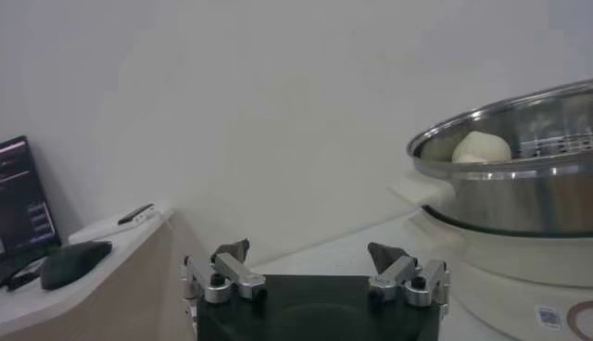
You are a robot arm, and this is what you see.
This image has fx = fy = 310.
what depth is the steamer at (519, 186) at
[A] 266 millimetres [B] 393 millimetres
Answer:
A
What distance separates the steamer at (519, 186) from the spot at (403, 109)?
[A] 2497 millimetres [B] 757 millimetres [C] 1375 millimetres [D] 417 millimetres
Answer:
D
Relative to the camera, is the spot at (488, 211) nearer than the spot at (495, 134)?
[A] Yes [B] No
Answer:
A
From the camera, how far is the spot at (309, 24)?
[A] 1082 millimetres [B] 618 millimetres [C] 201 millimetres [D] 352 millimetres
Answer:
B
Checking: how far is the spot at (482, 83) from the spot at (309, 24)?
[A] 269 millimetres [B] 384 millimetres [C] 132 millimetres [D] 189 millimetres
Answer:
B
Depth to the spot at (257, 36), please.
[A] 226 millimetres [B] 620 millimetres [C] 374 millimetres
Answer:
B
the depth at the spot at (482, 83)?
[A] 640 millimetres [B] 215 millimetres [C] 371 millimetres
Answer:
A
